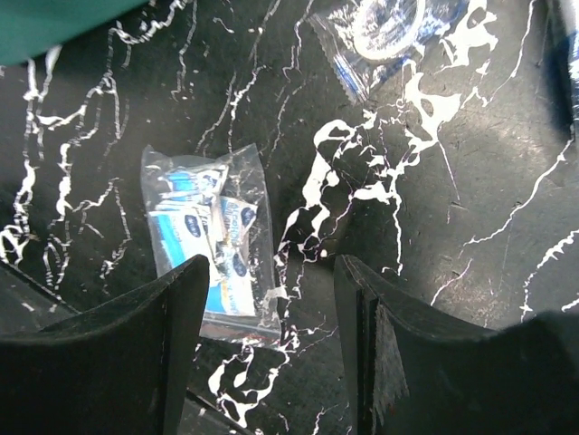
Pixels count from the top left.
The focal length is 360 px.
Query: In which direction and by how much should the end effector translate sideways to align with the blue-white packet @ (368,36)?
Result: Looks like 4.6cm right.
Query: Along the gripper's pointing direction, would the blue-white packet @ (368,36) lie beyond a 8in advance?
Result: no
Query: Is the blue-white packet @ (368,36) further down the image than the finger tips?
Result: No.
